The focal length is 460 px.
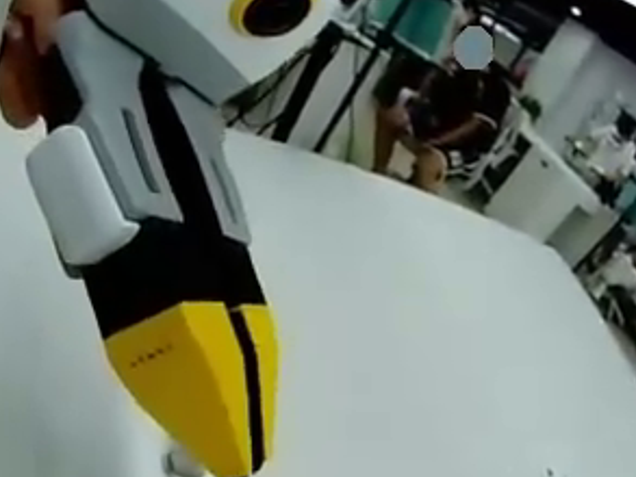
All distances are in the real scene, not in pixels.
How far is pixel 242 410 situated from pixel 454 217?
2.299 feet

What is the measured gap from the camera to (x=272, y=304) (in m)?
0.365

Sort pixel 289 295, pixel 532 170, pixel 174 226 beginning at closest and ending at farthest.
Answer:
pixel 174 226, pixel 289 295, pixel 532 170

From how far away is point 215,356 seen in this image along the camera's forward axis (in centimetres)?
9.8

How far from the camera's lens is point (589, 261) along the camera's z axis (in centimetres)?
345.5

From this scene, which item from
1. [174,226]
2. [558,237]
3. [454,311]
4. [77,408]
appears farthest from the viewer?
[558,237]

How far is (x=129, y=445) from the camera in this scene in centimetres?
21.7

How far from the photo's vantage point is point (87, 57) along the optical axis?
0.101m

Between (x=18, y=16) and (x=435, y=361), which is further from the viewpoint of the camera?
(x=435, y=361)

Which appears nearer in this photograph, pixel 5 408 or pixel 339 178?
pixel 5 408

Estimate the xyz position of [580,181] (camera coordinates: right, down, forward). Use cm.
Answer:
(218.4, -53.8, 335.0)

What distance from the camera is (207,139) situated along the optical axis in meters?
0.159

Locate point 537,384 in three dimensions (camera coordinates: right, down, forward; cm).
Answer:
(28.1, 16.5, 50.9)

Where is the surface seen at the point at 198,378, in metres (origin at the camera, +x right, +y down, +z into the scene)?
(-0.025, 0.030, 0.095)

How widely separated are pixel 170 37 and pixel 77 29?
0.098ft

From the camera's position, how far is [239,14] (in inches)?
4.90

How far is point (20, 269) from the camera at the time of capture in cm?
26.2

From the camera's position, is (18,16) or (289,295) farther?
(289,295)

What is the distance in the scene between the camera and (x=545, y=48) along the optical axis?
5081mm

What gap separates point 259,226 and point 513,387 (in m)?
0.331

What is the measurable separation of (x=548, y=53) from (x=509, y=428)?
19.875ft

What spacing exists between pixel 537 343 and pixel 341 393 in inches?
15.48

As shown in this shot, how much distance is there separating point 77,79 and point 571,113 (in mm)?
6107
